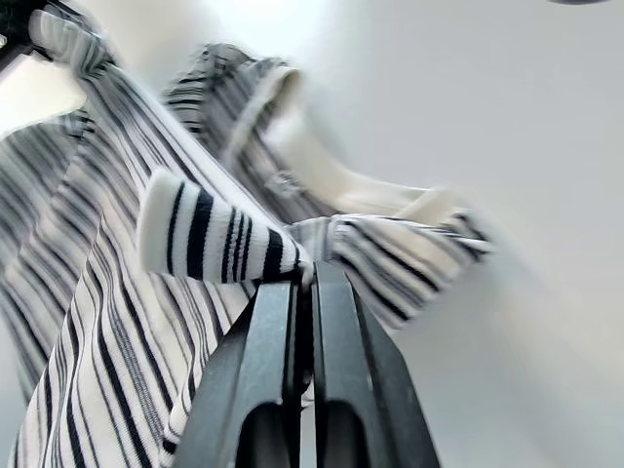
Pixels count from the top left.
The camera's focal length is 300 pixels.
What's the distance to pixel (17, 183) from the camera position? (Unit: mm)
Roughly 239 mm.
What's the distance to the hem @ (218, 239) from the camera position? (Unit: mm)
Roughly 75 mm.
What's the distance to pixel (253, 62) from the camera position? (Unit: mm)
Roughly 213 mm.
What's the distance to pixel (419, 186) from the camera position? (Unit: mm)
Roughly 152 mm.
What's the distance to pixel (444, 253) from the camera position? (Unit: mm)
Roughly 115 mm.
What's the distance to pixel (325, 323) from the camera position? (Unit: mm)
Roughly 64 mm.
